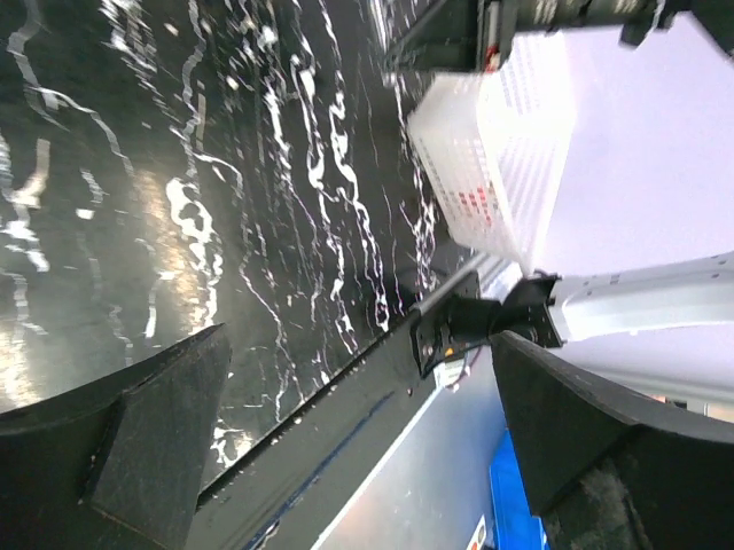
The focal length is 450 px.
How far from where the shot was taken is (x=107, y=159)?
0.797 feet

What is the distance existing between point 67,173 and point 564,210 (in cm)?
74.7

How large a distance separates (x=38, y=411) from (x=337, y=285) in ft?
1.120

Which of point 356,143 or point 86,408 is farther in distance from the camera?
point 356,143

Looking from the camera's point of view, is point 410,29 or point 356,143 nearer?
point 410,29

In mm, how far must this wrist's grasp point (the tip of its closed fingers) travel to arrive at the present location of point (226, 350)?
45

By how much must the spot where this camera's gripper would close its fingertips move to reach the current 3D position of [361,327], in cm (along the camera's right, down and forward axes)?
(-0.5, 2.9, 30.0)

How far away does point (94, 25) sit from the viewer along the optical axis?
234mm

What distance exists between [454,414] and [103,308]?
0.515m

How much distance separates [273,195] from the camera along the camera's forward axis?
0.344 meters

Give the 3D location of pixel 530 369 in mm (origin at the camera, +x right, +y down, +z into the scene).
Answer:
(42, 24, 117)

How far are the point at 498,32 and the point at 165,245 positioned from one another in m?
0.286

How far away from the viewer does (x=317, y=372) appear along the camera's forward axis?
397 millimetres

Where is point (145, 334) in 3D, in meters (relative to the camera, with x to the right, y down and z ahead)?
(-0.134, 0.033, 0.265)

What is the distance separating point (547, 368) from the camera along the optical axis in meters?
0.107

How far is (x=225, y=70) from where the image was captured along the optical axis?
0.302 m

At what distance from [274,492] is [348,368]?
0.129 meters

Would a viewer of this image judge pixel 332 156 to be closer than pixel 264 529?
No

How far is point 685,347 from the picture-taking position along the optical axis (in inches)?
29.39

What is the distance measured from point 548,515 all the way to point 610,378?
838mm

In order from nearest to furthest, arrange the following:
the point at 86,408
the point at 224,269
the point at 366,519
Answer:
1. the point at 86,408
2. the point at 224,269
3. the point at 366,519

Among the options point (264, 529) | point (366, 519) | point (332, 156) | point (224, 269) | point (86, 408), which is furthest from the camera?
point (366, 519)

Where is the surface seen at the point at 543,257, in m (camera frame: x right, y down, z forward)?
(0.327, -0.041, 0.838)

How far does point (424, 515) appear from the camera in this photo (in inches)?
22.93

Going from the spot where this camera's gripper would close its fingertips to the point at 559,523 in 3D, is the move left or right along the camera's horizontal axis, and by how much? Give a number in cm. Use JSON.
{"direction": "right", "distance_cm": 4.4}

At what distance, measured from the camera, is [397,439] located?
51.2cm

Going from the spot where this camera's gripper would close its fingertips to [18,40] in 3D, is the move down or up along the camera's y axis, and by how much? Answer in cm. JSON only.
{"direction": "up", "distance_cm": 13.2}
